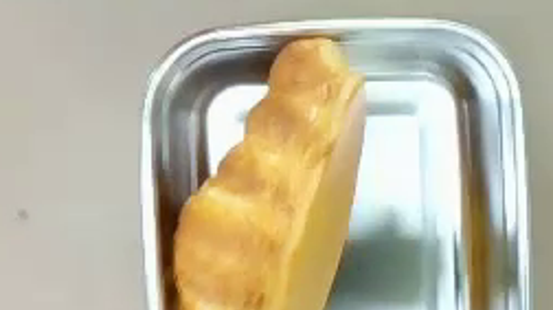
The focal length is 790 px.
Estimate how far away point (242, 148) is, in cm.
24.7
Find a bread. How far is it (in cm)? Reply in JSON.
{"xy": [253, 245], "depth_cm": 24.1}
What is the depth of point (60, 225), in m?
0.311
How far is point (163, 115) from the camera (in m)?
0.264
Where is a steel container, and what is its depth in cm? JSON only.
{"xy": [490, 269], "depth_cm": 28.5}
